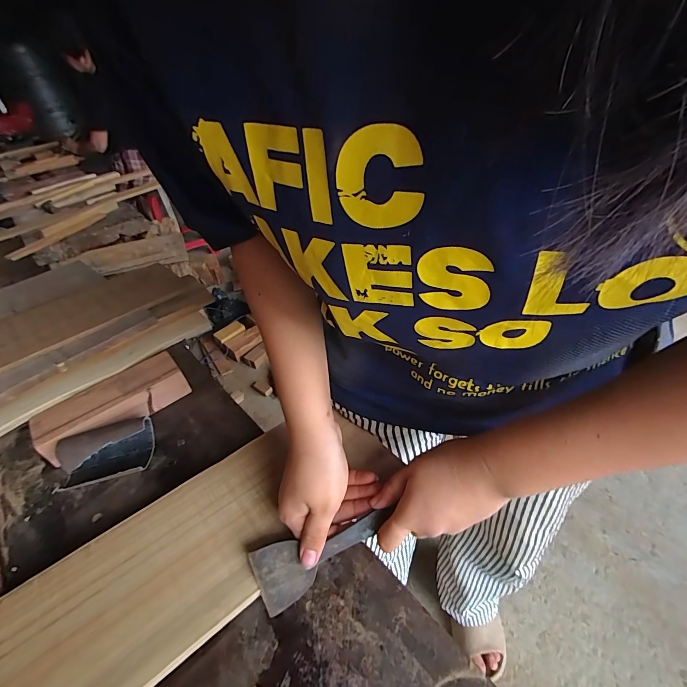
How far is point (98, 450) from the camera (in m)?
0.404
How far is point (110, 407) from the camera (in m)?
0.466
